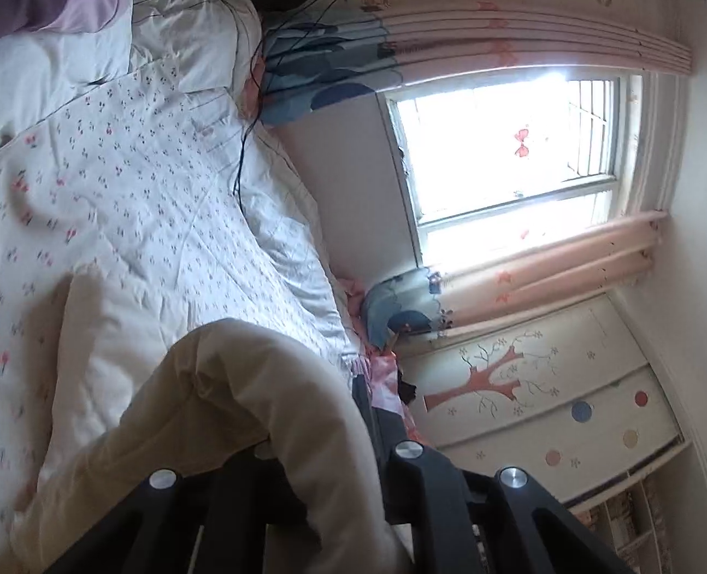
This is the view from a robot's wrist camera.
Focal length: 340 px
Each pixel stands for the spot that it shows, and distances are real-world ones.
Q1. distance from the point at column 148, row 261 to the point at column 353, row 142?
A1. 98.8 cm

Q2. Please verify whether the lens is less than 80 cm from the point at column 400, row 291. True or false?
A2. false

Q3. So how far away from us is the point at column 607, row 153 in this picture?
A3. 152.3 cm

